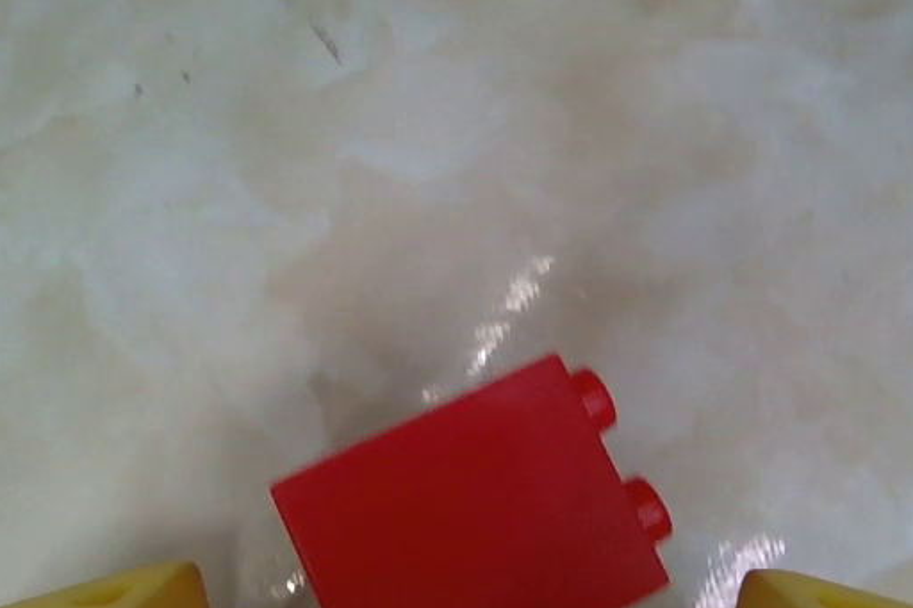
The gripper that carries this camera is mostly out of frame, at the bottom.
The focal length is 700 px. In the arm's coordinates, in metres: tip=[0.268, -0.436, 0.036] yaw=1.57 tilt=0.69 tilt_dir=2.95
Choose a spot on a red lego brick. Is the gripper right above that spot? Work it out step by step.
Red lego brick: at (475, 535)
Spot straight below the gripper: (472, 602)
Error right in the picture ≈ -0.002 m
Error up in the picture ≈ 0.010 m
Picture right, in the arm's axes = (cos(yaw), sin(yaw)) = (cos(1.57), sin(1.57)) = (0.001, 1.000)
Picture up, in the arm's axes = (-sin(yaw), cos(yaw)) = (-1.000, 0.001)
Move = error right · picture right + error up · picture up = -0.002 · (0.001, 1.000) + 0.010 · (-1.000, 0.001) = (-0.010, -0.002) m
Target = tip + move = (0.268, -0.436) + (-0.010, -0.002) = (0.258, -0.438) m
Distance to move = √((-0.010)² + (-0.002)²) = 0.010 m
Lined up (within 0.02 m)? 0.010 < 0.02, so yes
